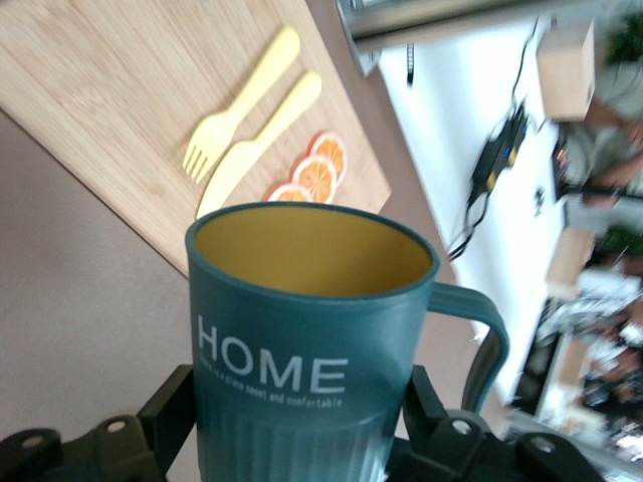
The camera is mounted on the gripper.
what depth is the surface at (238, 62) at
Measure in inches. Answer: 12 in
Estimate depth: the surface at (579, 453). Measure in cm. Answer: 10 cm
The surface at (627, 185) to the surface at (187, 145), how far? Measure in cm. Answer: 160 cm
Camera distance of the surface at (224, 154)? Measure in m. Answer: 0.30 m
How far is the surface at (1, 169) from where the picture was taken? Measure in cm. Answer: 22 cm
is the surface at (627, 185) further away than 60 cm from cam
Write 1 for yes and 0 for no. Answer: 1
